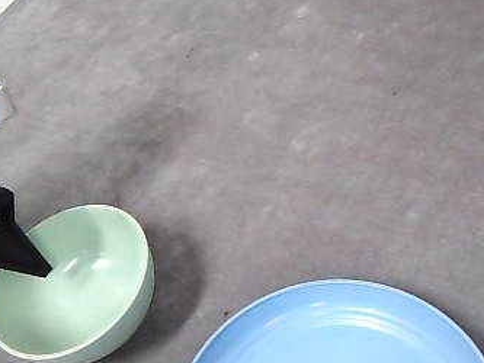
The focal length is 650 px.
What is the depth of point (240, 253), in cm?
51.0
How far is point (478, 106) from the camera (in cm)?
51.4
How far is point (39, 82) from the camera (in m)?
0.747
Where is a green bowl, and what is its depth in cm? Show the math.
Location: (66, 318)
Edges: (17, 357), (134, 220)
Size in the image = √((134 - 17)² + (357 - 220)²) = 180 px
Actual size ≈ 13.2 cm
Depth = focal length × actual size / size in the image = 650 × 13.2 / 180 = 47.7 cm
